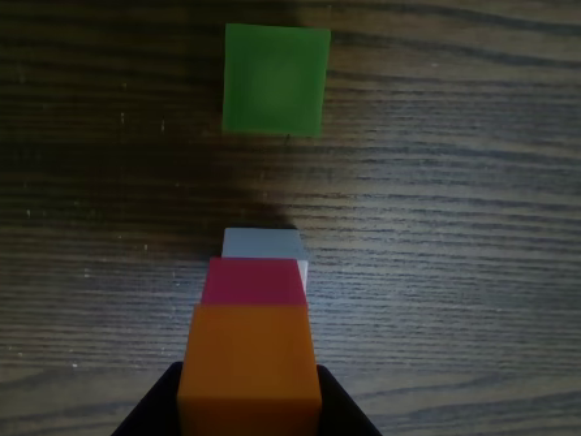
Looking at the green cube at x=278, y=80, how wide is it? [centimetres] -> about 2.5 centimetres
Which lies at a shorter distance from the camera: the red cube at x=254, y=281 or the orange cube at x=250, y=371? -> the orange cube
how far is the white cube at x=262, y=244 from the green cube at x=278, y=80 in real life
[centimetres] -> about 5.4 centimetres
